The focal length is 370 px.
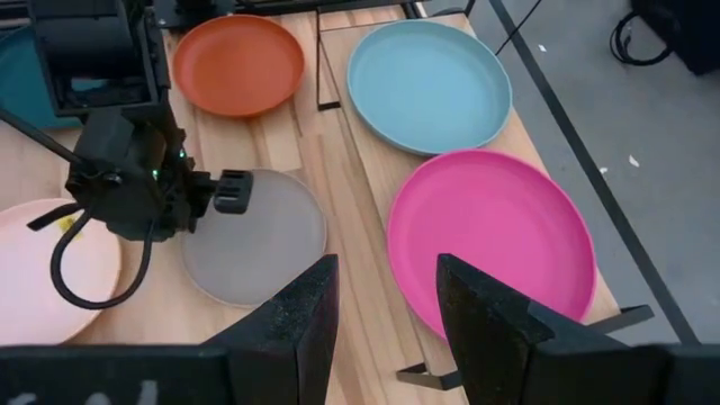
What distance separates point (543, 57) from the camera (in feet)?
6.233

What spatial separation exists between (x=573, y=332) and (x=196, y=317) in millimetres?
460

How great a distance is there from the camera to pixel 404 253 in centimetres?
33.6

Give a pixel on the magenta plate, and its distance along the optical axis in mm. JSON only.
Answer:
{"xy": [488, 243], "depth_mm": 363}

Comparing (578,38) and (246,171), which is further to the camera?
(578,38)

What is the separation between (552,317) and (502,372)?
1.4 centimetres

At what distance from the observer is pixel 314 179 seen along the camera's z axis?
0.533 meters

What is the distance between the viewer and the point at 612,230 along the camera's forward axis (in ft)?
5.028

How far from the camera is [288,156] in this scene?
0.542 meters

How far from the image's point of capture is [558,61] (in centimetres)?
189.9

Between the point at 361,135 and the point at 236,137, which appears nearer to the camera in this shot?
the point at 361,135

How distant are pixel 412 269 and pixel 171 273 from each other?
31.2 cm

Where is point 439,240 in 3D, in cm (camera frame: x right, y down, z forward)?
(8.0, 3.4, 35.6)

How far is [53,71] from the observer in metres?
0.266

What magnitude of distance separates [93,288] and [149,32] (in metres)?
0.320

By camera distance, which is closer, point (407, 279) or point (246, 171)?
point (407, 279)

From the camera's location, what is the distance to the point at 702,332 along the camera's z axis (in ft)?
4.586

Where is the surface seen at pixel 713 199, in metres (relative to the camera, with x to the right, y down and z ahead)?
(1.634, -0.025, 1.652)
